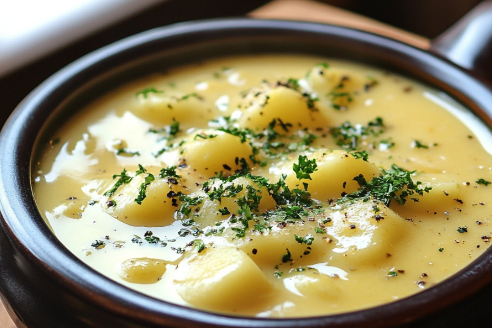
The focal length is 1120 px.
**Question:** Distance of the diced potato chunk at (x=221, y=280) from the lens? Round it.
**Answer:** 28 centimetres

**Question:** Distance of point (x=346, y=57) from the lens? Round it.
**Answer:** 39 centimetres

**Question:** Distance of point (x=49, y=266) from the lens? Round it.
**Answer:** 27 centimetres

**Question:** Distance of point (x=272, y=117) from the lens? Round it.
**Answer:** 35 centimetres

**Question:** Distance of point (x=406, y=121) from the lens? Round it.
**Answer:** 36 centimetres

